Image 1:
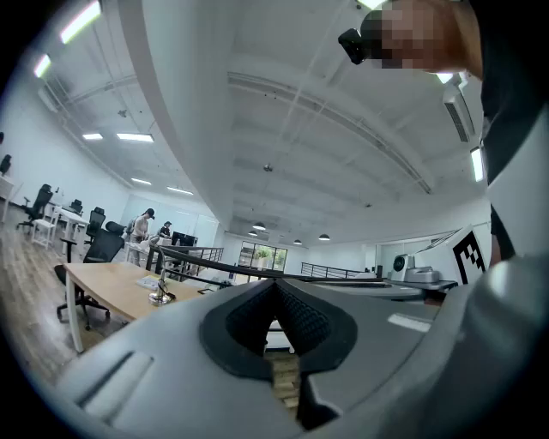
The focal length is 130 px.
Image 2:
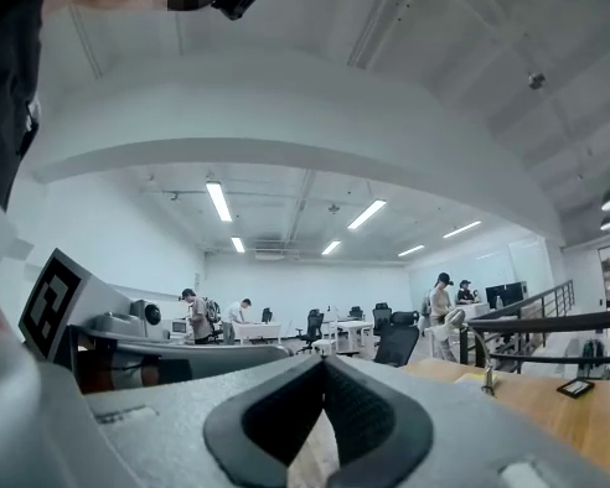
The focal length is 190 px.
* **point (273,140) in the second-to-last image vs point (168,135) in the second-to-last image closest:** point (168,135) in the second-to-last image
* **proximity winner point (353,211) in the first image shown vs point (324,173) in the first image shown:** point (324,173) in the first image shown
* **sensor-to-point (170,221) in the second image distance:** 3.97 m
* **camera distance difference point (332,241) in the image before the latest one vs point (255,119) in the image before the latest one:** 4.02 m
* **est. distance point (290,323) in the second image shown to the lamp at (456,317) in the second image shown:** 5.74 m
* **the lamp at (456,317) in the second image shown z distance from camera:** 0.45 m
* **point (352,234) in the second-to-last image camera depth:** 5.58 m
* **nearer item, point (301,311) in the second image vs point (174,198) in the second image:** point (174,198) in the second image
